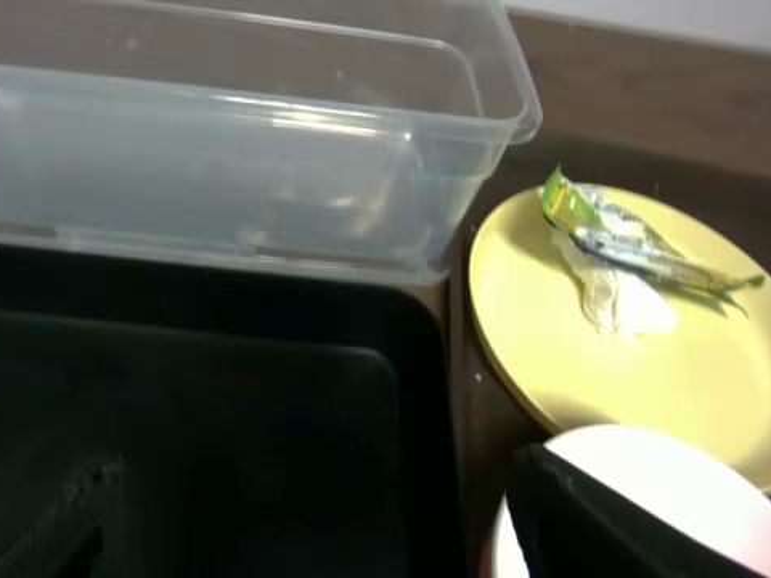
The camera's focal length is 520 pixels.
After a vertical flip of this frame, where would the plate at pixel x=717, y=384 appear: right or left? right
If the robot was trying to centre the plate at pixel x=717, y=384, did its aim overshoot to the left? yes
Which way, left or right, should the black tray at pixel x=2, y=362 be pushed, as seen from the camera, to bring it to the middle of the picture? right
